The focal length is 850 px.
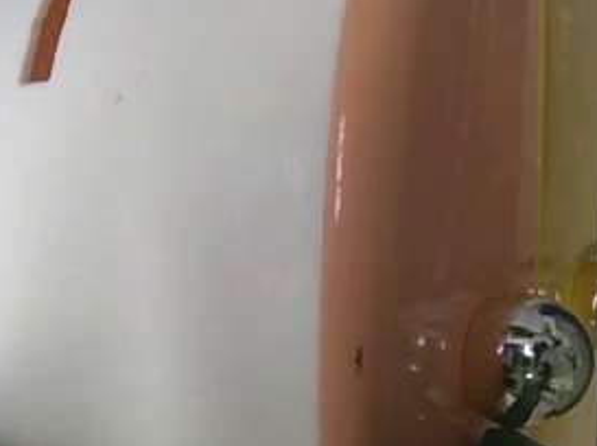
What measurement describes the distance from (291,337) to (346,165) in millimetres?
23

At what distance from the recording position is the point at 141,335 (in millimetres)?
121

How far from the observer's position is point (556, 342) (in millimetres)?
122

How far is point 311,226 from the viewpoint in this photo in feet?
0.359

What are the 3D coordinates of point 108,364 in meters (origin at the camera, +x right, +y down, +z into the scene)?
(-0.028, 0.021, 0.124)

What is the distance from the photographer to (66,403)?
12.7 cm

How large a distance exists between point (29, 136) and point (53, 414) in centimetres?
4.4

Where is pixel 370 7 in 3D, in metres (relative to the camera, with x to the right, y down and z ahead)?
(0.009, -0.028, 0.113)

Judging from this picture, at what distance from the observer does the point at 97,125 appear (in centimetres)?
12.8

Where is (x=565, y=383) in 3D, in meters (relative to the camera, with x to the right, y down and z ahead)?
(0.039, 0.023, 0.123)

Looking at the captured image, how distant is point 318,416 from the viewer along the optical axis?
0.108m

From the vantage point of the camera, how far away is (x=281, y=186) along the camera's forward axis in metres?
0.112

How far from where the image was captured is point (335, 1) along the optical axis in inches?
4.52

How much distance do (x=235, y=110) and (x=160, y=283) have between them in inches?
1.04

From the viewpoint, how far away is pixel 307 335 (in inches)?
4.26
